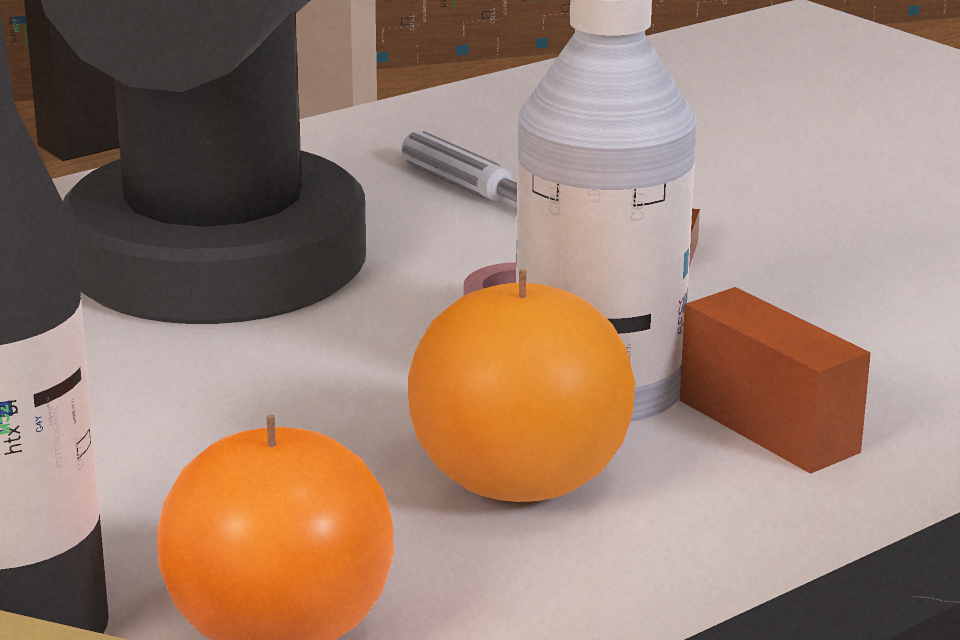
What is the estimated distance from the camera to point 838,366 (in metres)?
0.74

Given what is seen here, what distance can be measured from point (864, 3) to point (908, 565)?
12.106ft

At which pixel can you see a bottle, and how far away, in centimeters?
(612, 189), 74.9 centimeters

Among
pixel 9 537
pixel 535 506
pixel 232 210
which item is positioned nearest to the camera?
pixel 9 537

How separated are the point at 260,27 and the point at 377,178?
219 millimetres

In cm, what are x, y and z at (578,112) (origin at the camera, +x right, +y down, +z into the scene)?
(3.6, -7.6, 74.6)

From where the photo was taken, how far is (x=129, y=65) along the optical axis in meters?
0.83

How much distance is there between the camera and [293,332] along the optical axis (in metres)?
0.86

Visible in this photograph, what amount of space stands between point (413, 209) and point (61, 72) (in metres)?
2.33

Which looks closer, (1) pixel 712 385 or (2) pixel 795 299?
(1) pixel 712 385

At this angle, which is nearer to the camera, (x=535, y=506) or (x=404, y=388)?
(x=535, y=506)

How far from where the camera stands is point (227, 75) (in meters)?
0.85

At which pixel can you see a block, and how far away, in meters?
(774,378), 0.759 meters

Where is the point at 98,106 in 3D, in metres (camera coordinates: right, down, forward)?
(-0.612, -0.342, 3.272)

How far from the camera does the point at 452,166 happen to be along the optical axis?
1.01m

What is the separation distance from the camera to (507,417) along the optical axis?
695 mm

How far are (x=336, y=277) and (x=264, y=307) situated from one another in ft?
0.13

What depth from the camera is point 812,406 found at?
74.6cm

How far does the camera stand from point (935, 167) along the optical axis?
104.1 centimetres
